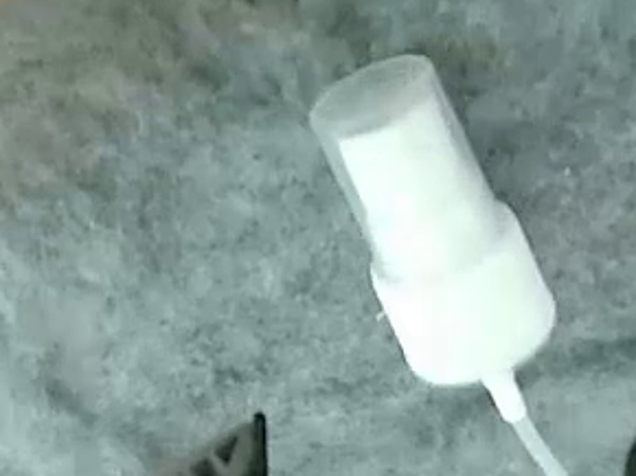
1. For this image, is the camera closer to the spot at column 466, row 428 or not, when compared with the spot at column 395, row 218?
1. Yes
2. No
2
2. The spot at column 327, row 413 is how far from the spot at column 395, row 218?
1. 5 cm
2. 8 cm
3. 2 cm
1
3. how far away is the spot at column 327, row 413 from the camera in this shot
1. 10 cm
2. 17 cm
2
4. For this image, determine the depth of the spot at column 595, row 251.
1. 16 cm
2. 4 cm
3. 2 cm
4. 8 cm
1
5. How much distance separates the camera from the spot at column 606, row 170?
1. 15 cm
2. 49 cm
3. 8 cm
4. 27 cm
1
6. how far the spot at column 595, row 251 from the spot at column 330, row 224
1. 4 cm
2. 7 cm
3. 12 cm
1
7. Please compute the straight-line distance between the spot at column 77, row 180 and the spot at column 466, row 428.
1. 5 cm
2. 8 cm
2
